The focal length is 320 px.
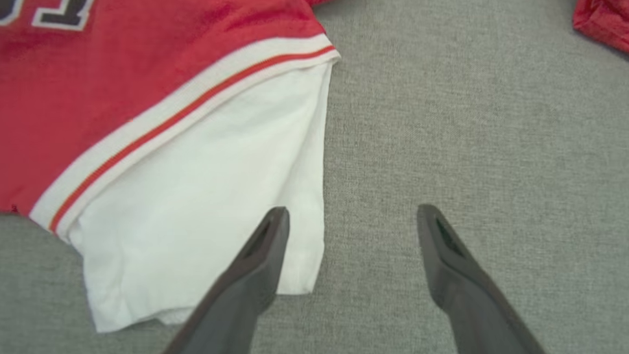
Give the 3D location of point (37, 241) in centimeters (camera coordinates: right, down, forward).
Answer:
(-12.3, 2.9, 14.8)

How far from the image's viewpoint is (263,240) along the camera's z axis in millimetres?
93

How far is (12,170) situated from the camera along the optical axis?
0.144 meters

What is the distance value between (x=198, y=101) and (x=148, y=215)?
0.179 feet

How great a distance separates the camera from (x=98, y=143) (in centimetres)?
14.0

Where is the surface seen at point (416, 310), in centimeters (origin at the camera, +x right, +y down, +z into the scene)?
(4.6, 6.0, 14.0)

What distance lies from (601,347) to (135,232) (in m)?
0.215

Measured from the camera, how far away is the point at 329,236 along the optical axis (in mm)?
149

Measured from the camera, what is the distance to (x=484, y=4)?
20.6 cm

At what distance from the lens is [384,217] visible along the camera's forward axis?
15.1 centimetres

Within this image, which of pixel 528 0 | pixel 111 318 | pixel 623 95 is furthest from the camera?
pixel 528 0

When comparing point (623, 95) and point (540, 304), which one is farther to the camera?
point (623, 95)

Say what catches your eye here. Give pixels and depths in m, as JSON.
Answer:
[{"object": "white sleeve", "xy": [203, 216], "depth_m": 0.140}]

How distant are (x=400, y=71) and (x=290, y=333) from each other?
147mm

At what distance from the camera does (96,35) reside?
0.144m

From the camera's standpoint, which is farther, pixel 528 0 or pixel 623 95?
pixel 528 0

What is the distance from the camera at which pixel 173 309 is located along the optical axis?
13.4 cm
